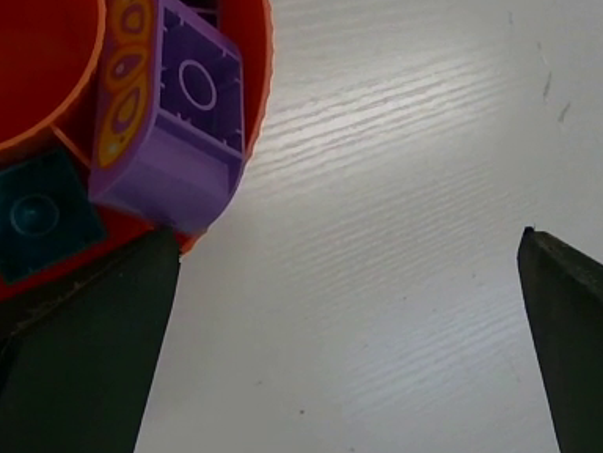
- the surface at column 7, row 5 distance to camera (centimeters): 20.3
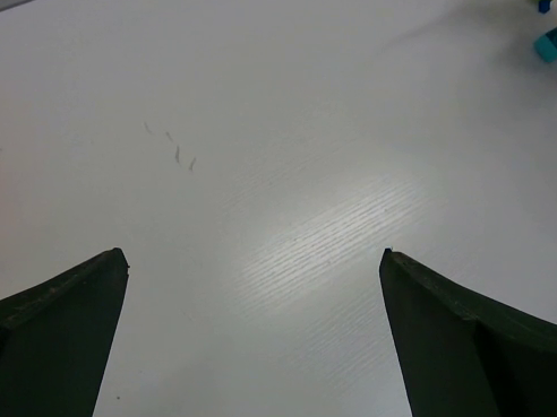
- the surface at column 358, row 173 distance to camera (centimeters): 45.3
